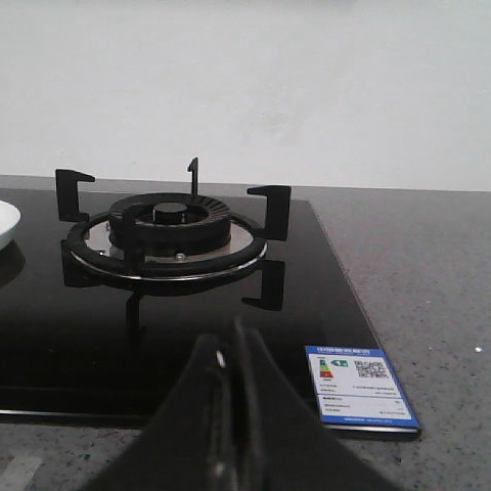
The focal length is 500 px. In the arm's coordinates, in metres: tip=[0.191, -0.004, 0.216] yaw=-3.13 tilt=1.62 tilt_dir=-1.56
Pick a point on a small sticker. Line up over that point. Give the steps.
Small sticker: at (362, 386)
Spot straight below the gripper: below the picture
Error right in the picture ≈ 0.070 m
Error up in the picture ≈ 0.128 m
Picture right, in the arm's axes = (cos(yaw), sin(yaw)) = (cos(-3.13), sin(-3.13)) = (-1.000, -0.012)
Picture up, in the arm's axes = (-sin(yaw), cos(yaw)) = (0.012, -1.000)
Move = error right * picture right + error up * picture up = 0.070 * (-1.000, -0.012) + 0.128 * (0.012, -1.000) = (-0.068, -0.129) m
Goal = tip + move = (0.191, -0.004) + (-0.068, -0.129) = (0.123, -0.133) m
Distance to move = sqrt((-0.068)^2 + (-0.129)^2) = 0.146 m
Lined up before the move (within 0.02 m)? 0.146 >= 0.02, so no
